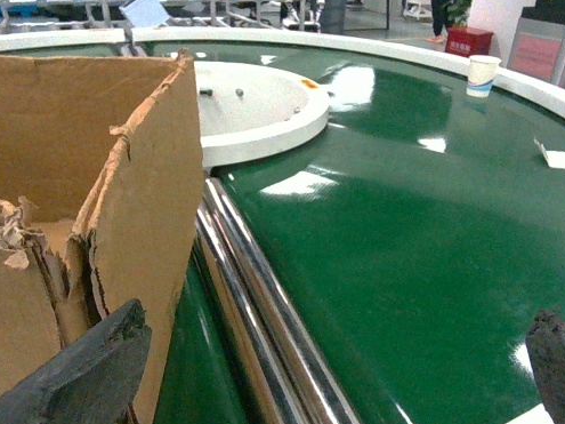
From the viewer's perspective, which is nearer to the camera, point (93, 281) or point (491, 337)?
point (93, 281)

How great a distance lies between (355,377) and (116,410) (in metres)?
0.31

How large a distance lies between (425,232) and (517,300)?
5.55 inches

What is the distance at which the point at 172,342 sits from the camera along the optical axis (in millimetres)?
396

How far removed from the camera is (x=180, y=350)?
1.273ft

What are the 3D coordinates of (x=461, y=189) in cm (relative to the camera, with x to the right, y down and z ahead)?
(27.2, -3.5, 68.1)

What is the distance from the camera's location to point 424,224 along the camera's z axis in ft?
1.93

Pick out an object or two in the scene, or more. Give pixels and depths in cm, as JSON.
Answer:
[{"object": "box", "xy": [37, 124], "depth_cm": 46.7}]

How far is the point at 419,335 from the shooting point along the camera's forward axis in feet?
1.35

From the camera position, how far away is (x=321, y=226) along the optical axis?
1.880 feet

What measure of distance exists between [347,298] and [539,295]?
20.8 centimetres

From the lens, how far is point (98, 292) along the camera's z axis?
0.18 m

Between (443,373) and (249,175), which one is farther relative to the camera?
(249,175)

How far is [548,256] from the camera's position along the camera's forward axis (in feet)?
1.76

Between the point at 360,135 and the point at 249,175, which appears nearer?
the point at 249,175

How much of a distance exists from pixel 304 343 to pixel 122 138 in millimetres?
241

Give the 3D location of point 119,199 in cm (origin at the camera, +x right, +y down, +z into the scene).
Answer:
(-7.8, -0.6, 21.9)

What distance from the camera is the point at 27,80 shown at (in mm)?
445
